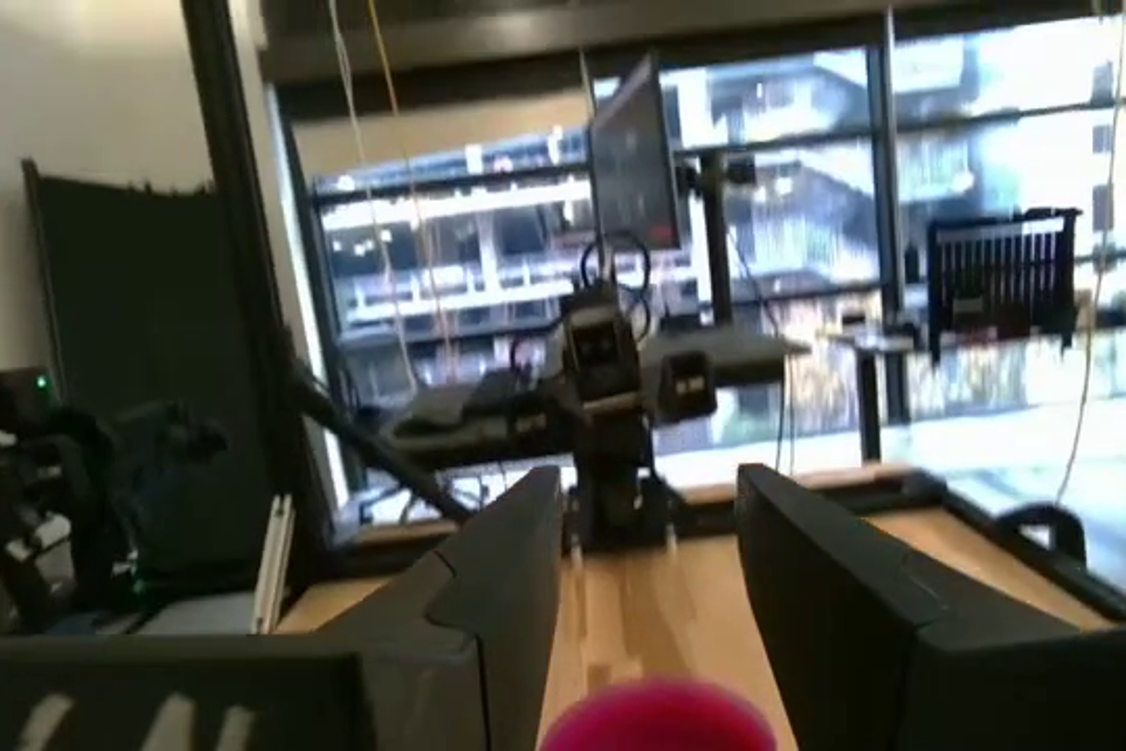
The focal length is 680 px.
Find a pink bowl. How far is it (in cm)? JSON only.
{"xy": [647, 716], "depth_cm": 38.0}
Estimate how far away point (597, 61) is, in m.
3.691
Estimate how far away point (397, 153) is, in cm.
373.2
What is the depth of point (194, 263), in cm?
303.8
